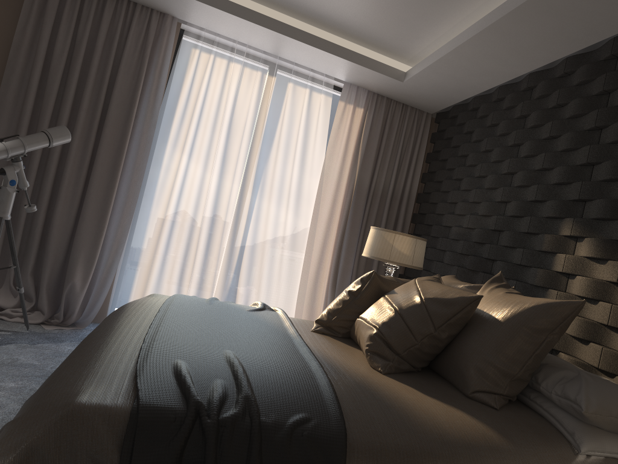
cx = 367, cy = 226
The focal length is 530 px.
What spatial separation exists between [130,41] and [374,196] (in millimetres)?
2414

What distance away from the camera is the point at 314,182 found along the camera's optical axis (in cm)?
485

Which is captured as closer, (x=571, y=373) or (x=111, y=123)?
(x=571, y=373)

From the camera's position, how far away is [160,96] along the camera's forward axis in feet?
13.8

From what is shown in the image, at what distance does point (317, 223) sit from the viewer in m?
4.85

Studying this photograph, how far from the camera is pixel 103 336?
1.94 m

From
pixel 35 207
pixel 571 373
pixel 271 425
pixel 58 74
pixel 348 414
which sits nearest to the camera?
pixel 271 425

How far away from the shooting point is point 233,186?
180 inches

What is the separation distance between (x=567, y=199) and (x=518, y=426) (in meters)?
1.51

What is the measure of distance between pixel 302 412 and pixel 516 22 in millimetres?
2437

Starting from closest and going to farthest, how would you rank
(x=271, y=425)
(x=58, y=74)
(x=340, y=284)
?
(x=271, y=425), (x=58, y=74), (x=340, y=284)

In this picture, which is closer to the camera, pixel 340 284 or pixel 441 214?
pixel 441 214

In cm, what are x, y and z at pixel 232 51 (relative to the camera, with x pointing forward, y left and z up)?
(441, 112, 146)

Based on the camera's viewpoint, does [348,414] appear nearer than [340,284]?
Yes

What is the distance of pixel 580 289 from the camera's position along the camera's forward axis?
264cm

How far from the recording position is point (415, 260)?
3.79 m

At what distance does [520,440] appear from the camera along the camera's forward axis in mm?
1748

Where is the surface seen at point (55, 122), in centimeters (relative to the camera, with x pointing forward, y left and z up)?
(393, 231, 77)

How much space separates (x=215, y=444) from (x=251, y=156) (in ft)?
11.4

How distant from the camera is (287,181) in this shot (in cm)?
470

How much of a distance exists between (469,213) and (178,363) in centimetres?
283

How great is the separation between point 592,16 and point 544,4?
256mm

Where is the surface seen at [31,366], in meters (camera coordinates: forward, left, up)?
(2.98, 1.89, -0.78)
